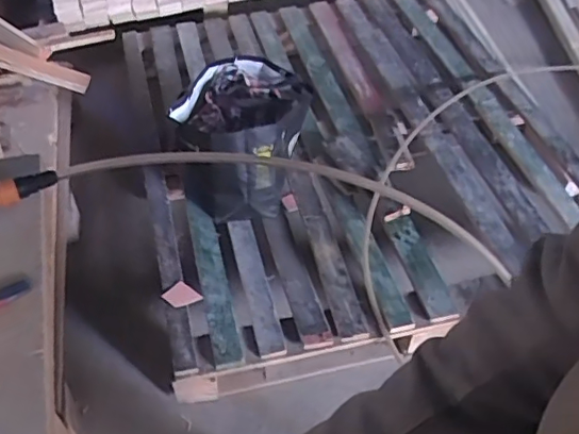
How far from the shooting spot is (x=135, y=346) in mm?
1214

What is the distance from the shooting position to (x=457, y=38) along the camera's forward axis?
5.621 ft

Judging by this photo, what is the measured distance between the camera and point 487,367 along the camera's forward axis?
41.2 cm

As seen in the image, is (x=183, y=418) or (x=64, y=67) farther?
(x=64, y=67)

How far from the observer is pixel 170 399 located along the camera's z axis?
1121 millimetres

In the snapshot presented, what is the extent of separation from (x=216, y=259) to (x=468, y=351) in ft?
2.676

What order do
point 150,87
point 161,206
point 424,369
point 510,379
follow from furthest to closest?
point 150,87 > point 161,206 > point 424,369 > point 510,379

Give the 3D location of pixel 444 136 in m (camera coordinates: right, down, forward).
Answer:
(0.363, -0.191, 1.478)

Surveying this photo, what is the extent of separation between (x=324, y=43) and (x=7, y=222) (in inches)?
48.69

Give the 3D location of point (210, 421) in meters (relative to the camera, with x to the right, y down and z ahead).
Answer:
(-0.147, 0.378, 1.098)

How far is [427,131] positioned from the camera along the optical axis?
56.95 inches

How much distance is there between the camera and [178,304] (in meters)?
1.113

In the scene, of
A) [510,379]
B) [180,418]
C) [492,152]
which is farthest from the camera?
[492,152]

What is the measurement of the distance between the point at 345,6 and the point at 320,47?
223mm

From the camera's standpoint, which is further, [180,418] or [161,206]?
[161,206]

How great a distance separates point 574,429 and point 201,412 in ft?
3.058

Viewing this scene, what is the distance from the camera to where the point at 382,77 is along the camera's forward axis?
157.9 cm

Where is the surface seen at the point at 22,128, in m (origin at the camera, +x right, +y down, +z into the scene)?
(-0.604, -0.202, 1.312)

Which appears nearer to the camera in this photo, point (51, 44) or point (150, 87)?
point (51, 44)

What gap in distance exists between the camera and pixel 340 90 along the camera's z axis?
1.525 m

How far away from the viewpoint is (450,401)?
1.365 feet

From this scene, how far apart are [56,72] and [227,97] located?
1.387 ft

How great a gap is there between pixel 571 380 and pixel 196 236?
3.278 ft
